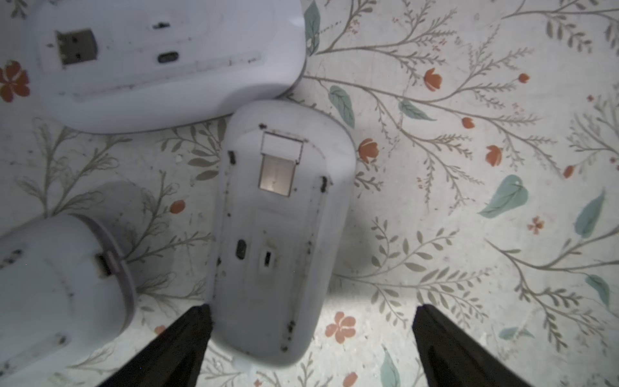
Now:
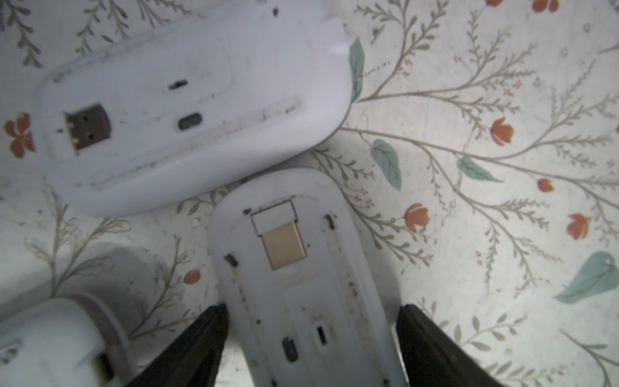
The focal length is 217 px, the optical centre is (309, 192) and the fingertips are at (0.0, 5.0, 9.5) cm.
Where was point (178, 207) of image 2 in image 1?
[162, 145]
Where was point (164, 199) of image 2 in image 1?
[143, 124]
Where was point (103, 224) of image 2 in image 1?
[92, 162]
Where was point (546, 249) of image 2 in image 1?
[471, 174]
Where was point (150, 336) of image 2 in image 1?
[140, 261]
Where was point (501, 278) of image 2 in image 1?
[438, 198]
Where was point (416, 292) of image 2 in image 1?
[370, 213]
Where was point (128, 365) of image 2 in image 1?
[123, 270]
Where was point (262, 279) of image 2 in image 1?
[247, 188]
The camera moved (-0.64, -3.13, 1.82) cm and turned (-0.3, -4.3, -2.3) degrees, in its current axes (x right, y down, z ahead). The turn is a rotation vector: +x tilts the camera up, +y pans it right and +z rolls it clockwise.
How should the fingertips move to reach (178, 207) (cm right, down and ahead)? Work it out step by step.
Same point in image 1: (162, 145)
Lens distortion: small
With the camera's turn undone = (162, 145) rotated by (0.3, 4.3, 2.3) degrees = (186, 141)
Shift in y = 141 - 207 = -66 px
Pixels from centre = 141 - 192 = -51 px
Depth = (focal length × move down - pixels from centre × move ahead) / shift = (217 × (-3.13) - (-51) × 1.82) / (-66) = (-679.21 - (-92.82)) / (-66) = -586.39 / (-66) = 8.9 cm
Right of the camera = (x - centre x) × depth / focal length = (178 - 309) × 8.9 / 217 = -5.4 cm
Down from the camera = (y - centre y) × depth / focal length = (207 - 192) × 8.9 / 217 = 0.6 cm
From the fingertips = (right, down, depth) - fingertips = (-5.4, 0.6, 8.9) - (0.0, 5.0, 9.5) = (-5.4, -4.4, -0.6) cm
If I closed now, would that point be between the fingertips? no
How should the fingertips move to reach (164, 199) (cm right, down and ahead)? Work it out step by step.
Same point in image 1: (143, 124)
Lens distortion: small
With the camera's turn undone = (143, 124) rotated by (0.3, 4.3, 2.3) degrees = (170, 120)
Shift in y = 120 - 199 = -79 px
Pixels from centre = 120 - 192 = -72 px
Depth = (focal length × move down - pixels from centre × move ahead) / shift = (217 × (-3.13) - (-72) × 1.82) / (-79) = (-679.21 - (-131.04)) / (-79) = -548.17 / (-79) = 6.9 cm
Right of the camera = (x - centre x) × depth / focal length = (164 - 309) × 6.9 / 217 = -4.6 cm
Down from the camera = (y - centre y) × depth / focal length = (199 - 192) × 6.9 / 217 = 0.2 cm
From the fingertips = (right, down, depth) - fingertips = (-4.6, 0.2, 6.9) - (0.0, 5.0, 9.5) = (-4.6, -4.8, -2.6) cm
If I closed now, would that point be between the fingertips? no
